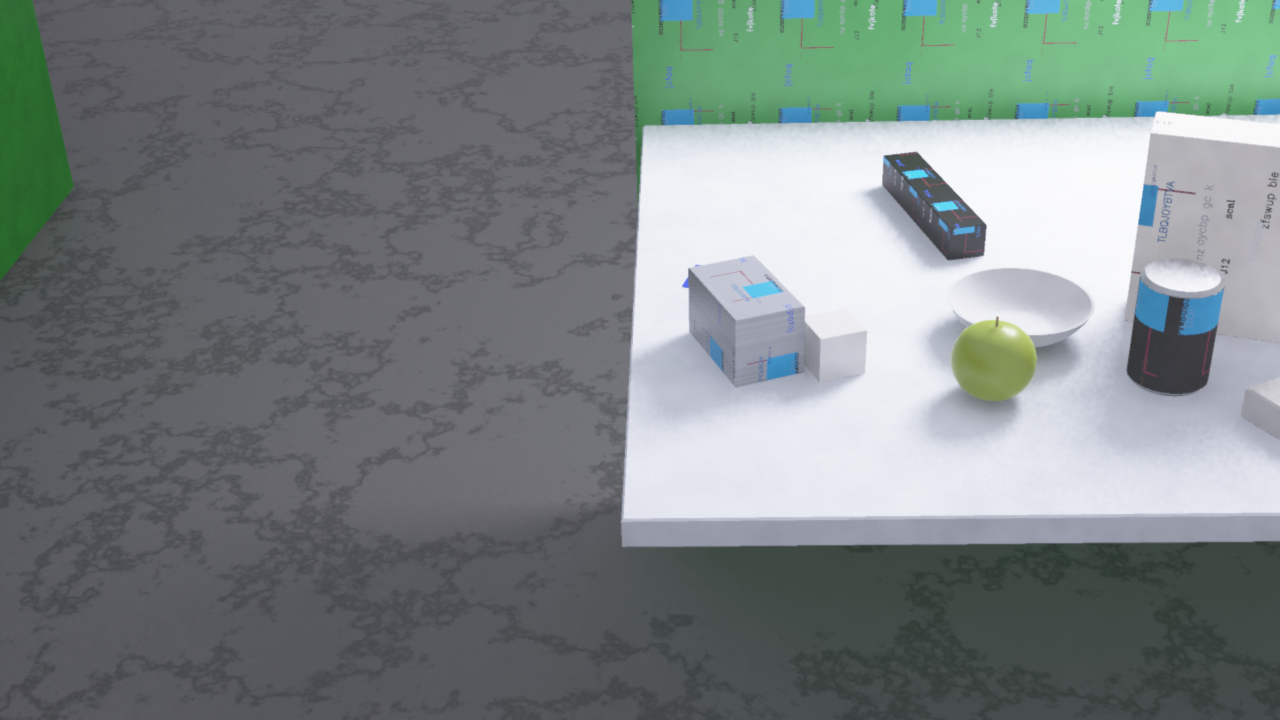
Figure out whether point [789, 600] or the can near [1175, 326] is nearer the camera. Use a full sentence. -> Between point [789, 600] and the can near [1175, 326], the nearer to the camera turns out to be the can near [1175, 326].
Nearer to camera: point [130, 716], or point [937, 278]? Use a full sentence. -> In this photo, of point [130, 716] and point [937, 278], the one closer to the camera is point [937, 278].
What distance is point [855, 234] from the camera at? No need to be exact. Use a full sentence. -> The camera depth at point [855, 234] is 6 feet.
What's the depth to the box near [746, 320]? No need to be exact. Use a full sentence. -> The camera depth at the box near [746, 320] is 5 feet.
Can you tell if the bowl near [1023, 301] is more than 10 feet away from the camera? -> No.
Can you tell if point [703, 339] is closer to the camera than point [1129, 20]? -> Yes.
